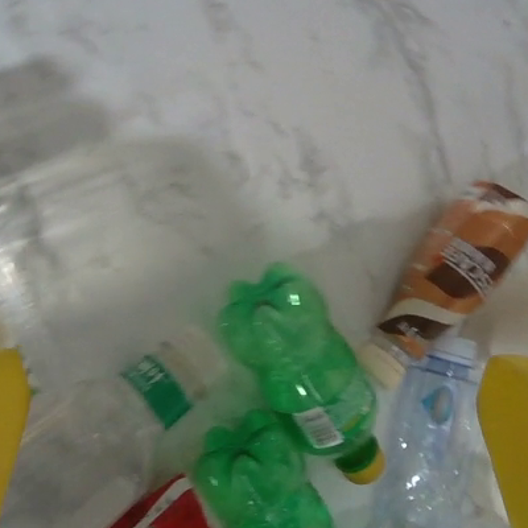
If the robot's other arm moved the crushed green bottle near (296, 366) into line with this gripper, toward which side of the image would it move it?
left
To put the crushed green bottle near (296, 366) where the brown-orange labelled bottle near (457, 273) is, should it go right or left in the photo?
right
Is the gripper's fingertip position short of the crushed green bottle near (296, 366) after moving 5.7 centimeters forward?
yes
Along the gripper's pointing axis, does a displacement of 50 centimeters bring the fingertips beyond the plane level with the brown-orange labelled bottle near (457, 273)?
yes
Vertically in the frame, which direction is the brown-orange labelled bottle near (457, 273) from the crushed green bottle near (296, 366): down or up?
up
